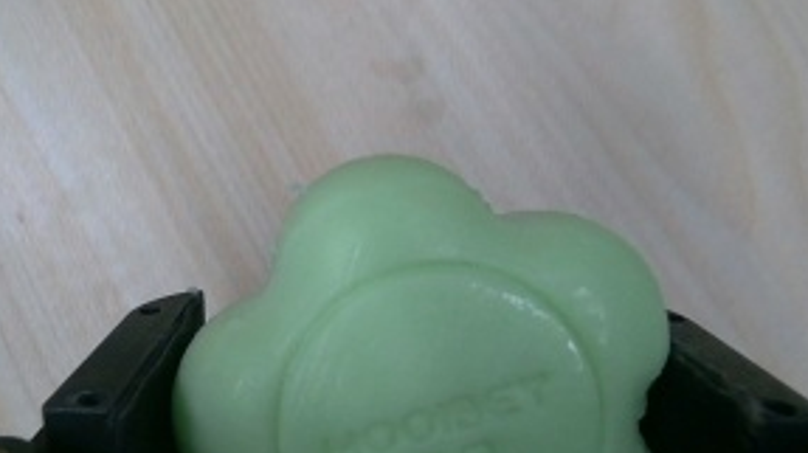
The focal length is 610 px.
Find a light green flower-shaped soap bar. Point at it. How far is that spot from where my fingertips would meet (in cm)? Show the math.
Where the fingertips would meet: pixel (388, 322), depth ≈ 11.2 cm
Light green flower-shaped soap bar: pixel (409, 395), depth ≈ 6.7 cm
Forward = object depth − fingertip depth = 6.7 − 11.2 = -4.5 cm
Right of the fingertips ≈ -0.1 cm
Down from the fingertips ≈ 0.5 cm
Distance = √(forward² + right² + down²) = √((-4.5)² + (-0.1)² + 0.5²) = 4.5 cm
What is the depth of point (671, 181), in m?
0.14
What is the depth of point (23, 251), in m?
0.14
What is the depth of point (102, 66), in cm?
13.9
